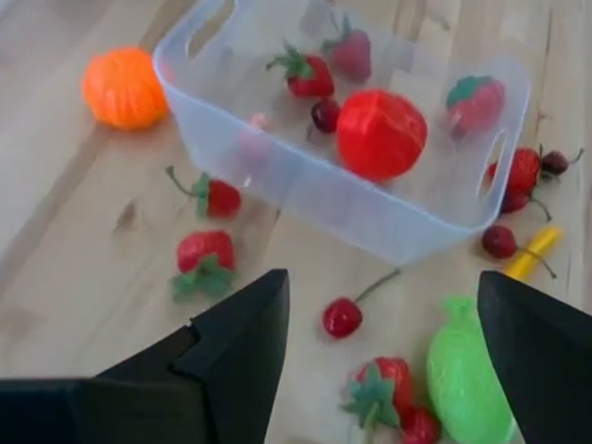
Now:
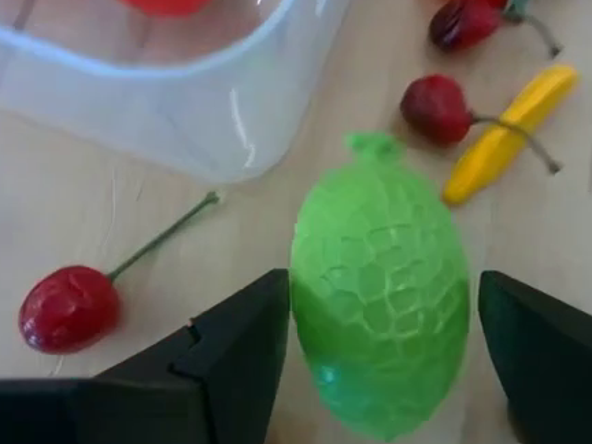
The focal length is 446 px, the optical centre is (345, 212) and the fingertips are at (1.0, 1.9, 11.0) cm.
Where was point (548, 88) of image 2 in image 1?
[548, 238]
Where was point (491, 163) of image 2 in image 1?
[526, 270]
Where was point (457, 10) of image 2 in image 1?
[507, 197]
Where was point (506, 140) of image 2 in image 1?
[532, 260]
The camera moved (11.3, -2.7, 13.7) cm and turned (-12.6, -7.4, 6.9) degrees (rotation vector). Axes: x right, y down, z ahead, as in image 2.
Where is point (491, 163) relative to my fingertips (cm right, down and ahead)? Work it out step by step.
Same point in image 1: (526, 270)
Lens distortion: small
Without the rotation = (526, 270) rotated by (12.6, 7.4, -6.9) degrees = (598, 145)
Shift in x = 598 - 491 = 107 px
Pixels from centre = 598 - 345 = 253 px
Depth = (focal length * move right - pixels from centre * move ahead) / shift = (446 * 11.3 - 253 * 13.7) / 107 = (5039.8 - 3466.1) / 107 = 1573.7 / 107 = 14.7 cm
Right of the camera = (x - centre x) * depth / focal length = (491 - 345) * 14.7 / 446 = 4.8 cm
Down from the camera = (y - centre y) * depth / focal length = (163 - 212) * 14.7 / 446 = -1.6 cm
Offset = (right, down, depth) - fingertips = (4.8, -1.6, 14.7) - (1.0, 1.9, 11.0) = (3.8, -3.5, 3.7) cm
Would closing now pinch that exact spot? no
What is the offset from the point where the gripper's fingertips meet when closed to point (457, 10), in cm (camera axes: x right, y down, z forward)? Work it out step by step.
Same point in image 1: (507, 197)
Lens distortion: small
Without the rotation = (507, 197) rotated by (12.6, 7.4, -6.9) degrees = (574, 67)
Shift in x = 574 - 457 = 117 px
Pixels from centre = 574 - 345 = 229 px
Depth = (focal length * move right - pixels from centre * move ahead) / shift = (446 * 11.3 - 229 * 13.7) / 117 = (5039.8 - 3137.3) / 117 = 1902.5 / 117 = 16.3 cm
Right of the camera = (x - centre x) * depth / focal length = (457 - 345) * 16.3 / 446 = 4.1 cm
Down from the camera = (y - centre y) * depth / focal length = (10 - 212) * 16.3 / 446 = -7.4 cm
Offset = (right, down, depth) - fingertips = (4.1, -7.4, 16.3) - (1.0, 1.9, 11.0) = (3.1, -9.3, 5.3) cm
Would closing now pinch that exact spot? no
